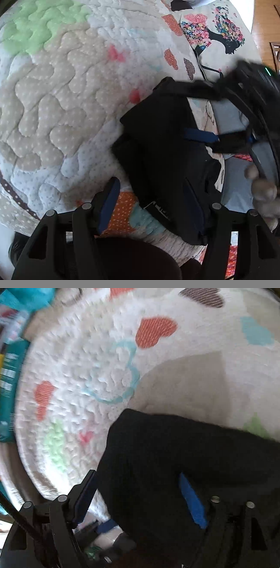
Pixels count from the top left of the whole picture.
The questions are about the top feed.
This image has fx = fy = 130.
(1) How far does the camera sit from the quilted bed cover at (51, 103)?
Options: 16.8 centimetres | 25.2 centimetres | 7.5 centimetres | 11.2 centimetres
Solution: 7.5 centimetres
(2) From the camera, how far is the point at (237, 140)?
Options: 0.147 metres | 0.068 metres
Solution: 0.147 metres
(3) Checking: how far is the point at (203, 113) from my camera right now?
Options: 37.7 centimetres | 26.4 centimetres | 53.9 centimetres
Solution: 37.7 centimetres
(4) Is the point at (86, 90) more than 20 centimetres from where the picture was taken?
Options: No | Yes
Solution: No
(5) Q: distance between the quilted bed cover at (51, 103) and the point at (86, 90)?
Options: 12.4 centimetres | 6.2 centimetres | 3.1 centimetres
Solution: 3.1 centimetres
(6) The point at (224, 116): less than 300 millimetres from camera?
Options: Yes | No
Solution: No
